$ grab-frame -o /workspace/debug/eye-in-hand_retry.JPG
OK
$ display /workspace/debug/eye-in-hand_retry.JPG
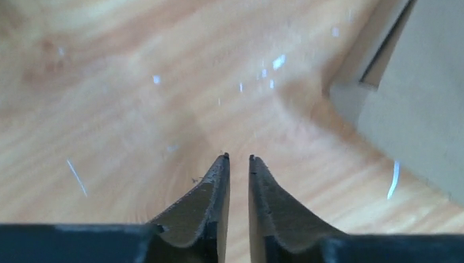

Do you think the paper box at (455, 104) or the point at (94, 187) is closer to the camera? The paper box at (455, 104).
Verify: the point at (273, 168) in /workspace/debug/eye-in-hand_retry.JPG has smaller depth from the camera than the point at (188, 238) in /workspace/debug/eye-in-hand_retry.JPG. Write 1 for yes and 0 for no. 0
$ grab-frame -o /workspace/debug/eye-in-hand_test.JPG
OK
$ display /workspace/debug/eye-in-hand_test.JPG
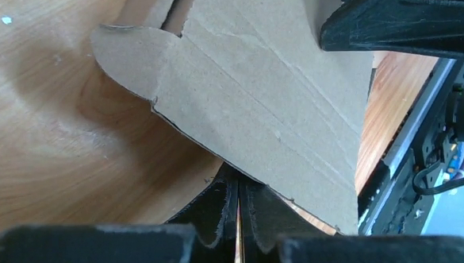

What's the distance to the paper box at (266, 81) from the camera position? 11.9 cm.
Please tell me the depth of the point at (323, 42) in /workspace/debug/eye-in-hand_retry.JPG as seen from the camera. 19.9 cm.
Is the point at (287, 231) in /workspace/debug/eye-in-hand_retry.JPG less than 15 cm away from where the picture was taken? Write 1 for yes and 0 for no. 1
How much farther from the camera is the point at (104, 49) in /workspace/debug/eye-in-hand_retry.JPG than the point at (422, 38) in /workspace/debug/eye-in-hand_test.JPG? 4.4 cm.
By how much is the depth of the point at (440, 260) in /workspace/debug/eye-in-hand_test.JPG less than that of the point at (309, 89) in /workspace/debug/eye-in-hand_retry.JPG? 17.2 cm.
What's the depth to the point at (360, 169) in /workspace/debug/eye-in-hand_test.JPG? 25.4 cm.
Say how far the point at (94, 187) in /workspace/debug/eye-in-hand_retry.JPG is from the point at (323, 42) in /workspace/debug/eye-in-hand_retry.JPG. 15.7 cm.
